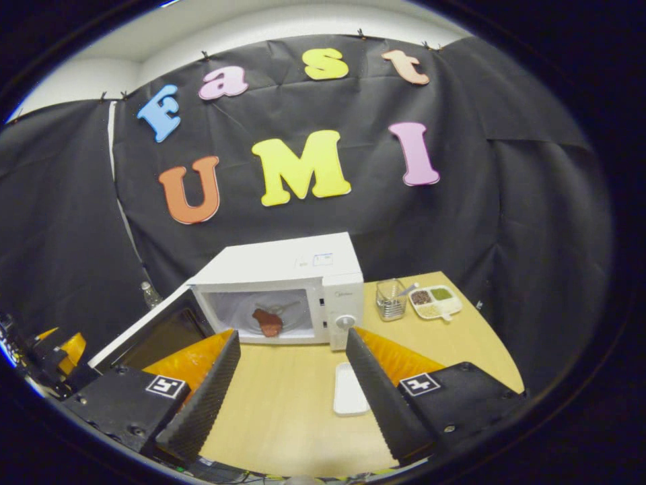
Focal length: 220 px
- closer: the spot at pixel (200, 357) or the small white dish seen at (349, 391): the spot at pixel (200, 357)
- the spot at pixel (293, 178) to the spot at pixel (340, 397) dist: 33.2 inches
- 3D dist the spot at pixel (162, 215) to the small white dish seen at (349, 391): 43.3 inches
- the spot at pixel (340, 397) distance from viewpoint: 13.7 inches
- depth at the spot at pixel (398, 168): 31.1 inches
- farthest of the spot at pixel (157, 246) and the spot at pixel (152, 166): the spot at pixel (157, 246)
